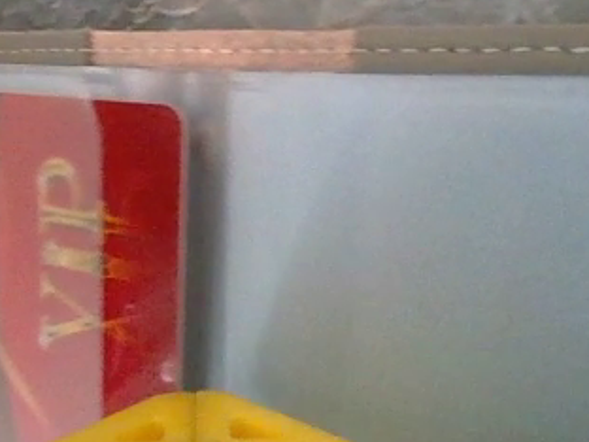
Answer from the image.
Distance of point <57, 93> relative to the red credit card at <59, 252>? I need it in millimeters.
24
Distance of point <533, 36> relative to point <206, 414>? I need it in millimeters.
57
Distance of point <499, 437> relative to point <578, 23>? I need it in millimeters.
49
